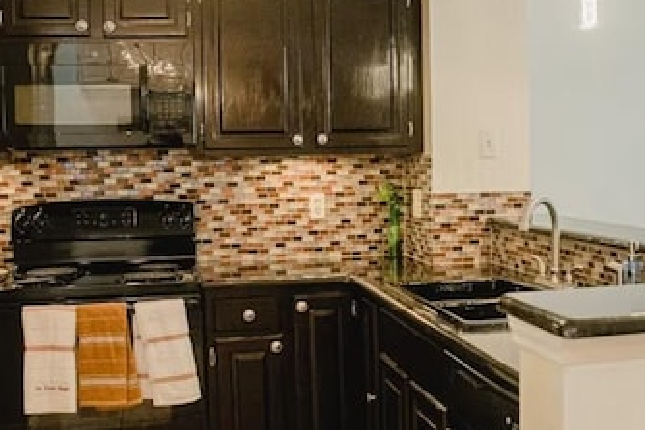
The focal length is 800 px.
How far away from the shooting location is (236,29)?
3.28 m

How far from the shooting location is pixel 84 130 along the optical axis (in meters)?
3.20

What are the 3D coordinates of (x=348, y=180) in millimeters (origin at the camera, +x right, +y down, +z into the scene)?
(124, -163, 3699)

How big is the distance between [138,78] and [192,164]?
524 millimetres

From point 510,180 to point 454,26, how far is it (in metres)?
0.70

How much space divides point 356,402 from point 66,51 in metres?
1.78

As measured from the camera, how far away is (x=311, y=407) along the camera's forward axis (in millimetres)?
3164

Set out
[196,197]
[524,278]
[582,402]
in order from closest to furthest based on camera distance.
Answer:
[582,402] < [524,278] < [196,197]

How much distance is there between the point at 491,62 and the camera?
3312 millimetres

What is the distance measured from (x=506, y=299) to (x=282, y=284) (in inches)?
70.9

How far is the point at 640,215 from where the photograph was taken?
4331 millimetres

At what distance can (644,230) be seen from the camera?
8.74 ft

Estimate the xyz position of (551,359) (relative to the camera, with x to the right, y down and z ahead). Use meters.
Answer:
(0.37, 0.23, 1.28)

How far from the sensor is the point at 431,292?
2911 millimetres

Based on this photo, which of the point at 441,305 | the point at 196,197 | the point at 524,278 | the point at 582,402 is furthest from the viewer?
the point at 196,197

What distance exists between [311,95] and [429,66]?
1.66 feet

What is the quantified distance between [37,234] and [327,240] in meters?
1.24

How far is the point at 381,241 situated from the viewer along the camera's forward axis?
3.74m

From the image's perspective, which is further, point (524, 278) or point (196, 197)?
point (196, 197)

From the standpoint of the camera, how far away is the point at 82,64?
319 cm

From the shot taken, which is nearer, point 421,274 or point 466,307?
point 466,307

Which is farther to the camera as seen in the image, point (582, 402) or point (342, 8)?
point (342, 8)

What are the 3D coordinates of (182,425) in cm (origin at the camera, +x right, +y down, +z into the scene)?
(-52, 79, 308)
